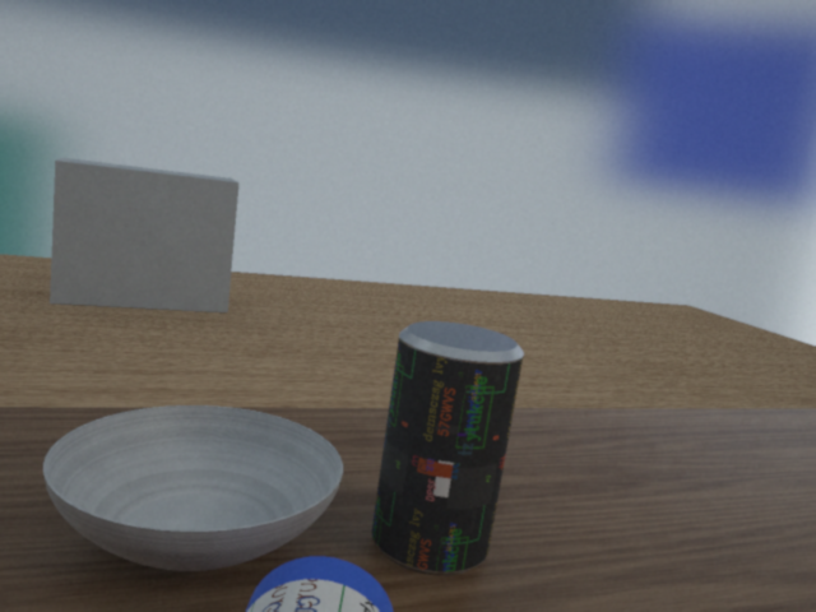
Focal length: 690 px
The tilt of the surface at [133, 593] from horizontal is 0°.
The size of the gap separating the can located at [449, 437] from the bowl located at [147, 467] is 21 mm.
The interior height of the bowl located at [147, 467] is 40 mm.
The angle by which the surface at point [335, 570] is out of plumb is 83°.
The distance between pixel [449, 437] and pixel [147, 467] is 178 mm.
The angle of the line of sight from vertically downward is 79°.
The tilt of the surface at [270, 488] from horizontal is 38°.
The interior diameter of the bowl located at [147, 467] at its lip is 141 mm.
